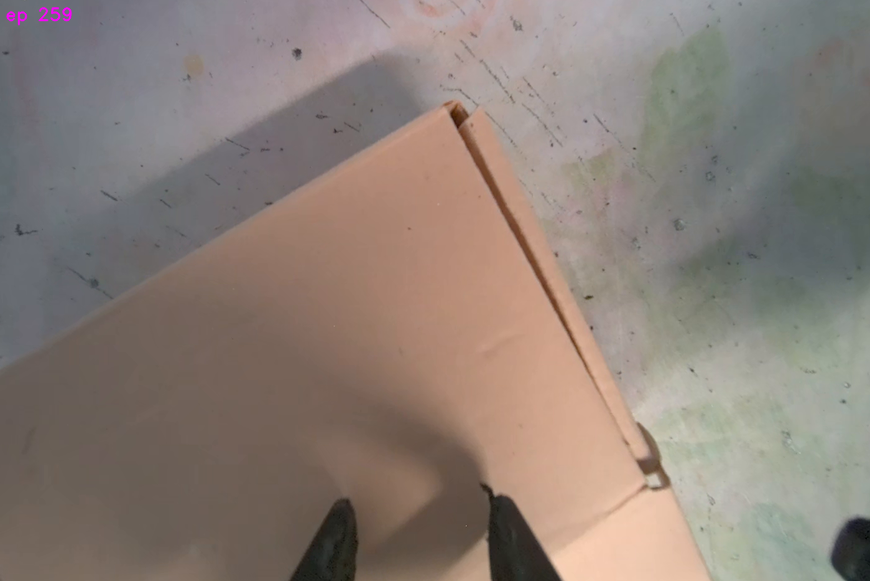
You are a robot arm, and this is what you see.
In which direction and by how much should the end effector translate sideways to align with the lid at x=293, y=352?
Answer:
left by 1.2 inches
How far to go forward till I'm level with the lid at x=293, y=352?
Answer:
roughly 0.6 inches
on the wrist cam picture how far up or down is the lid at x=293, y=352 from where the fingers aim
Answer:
up by 1.1 inches
